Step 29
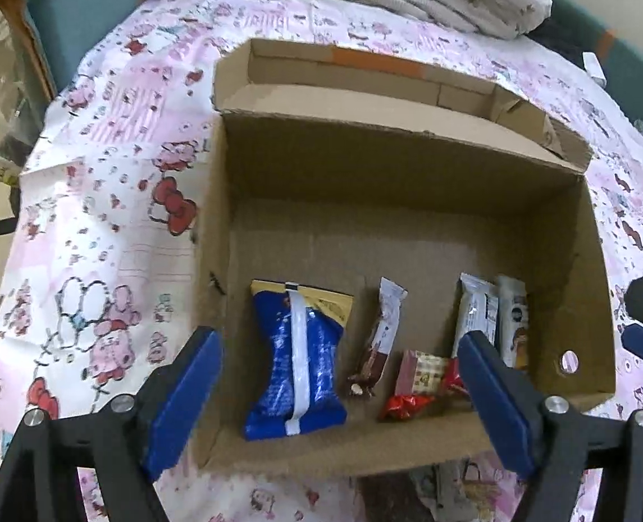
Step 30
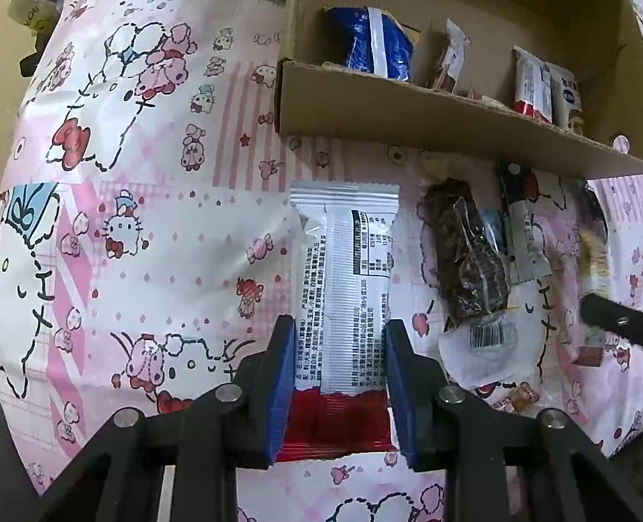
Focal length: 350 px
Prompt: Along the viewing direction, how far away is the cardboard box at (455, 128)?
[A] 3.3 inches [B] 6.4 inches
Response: B

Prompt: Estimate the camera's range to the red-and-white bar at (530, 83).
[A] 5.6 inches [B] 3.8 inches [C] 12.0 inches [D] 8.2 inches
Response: D

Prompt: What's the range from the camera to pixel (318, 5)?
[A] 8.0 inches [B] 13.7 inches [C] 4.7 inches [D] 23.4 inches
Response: A

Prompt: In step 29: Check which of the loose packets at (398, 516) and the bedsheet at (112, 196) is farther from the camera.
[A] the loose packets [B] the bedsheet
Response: B

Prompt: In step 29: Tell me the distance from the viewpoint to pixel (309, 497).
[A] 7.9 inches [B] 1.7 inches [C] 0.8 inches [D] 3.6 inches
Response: A

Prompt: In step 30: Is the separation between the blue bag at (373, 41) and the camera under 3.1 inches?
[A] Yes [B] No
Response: B

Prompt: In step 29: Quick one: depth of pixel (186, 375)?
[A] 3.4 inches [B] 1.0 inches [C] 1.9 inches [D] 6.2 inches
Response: A

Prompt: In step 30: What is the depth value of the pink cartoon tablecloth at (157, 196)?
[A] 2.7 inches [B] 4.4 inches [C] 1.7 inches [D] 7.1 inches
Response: D

